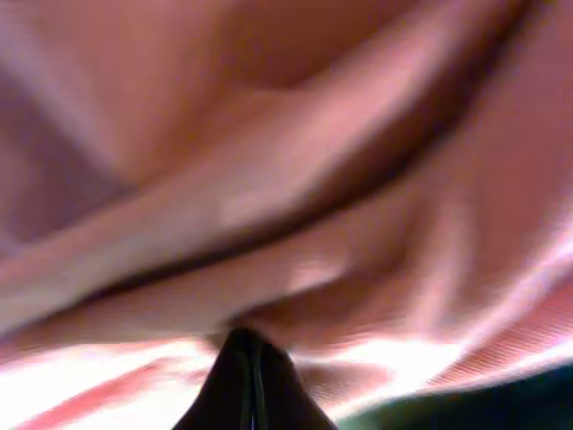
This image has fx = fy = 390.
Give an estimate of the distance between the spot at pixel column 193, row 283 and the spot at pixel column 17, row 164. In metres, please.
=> 0.042 m
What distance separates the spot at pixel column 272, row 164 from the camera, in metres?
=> 0.070 m
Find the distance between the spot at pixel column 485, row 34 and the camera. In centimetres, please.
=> 6.5 cm
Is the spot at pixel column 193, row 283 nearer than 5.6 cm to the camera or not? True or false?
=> false
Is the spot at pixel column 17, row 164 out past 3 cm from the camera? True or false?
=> true
